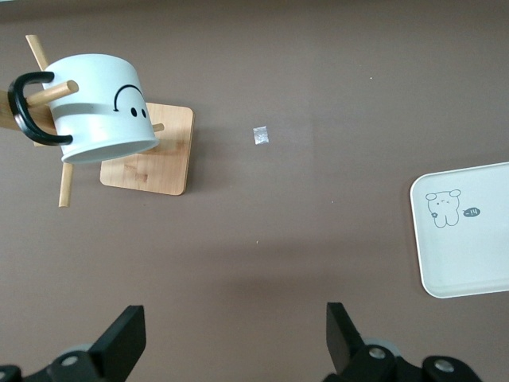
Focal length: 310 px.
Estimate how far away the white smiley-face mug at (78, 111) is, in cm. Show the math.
True span ~ 11.1 cm
Endpoints: (22, 130), (141, 92)
Apparent span = sqrt((141 - 22)**2 + (130 - 92)**2) = 125 px
Distance from the camera = focal length * true span / apparent span = 310 * 11.1 / 125 = 27.5 cm
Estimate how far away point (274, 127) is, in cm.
54.9
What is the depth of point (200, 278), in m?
0.57
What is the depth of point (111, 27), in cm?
56.3
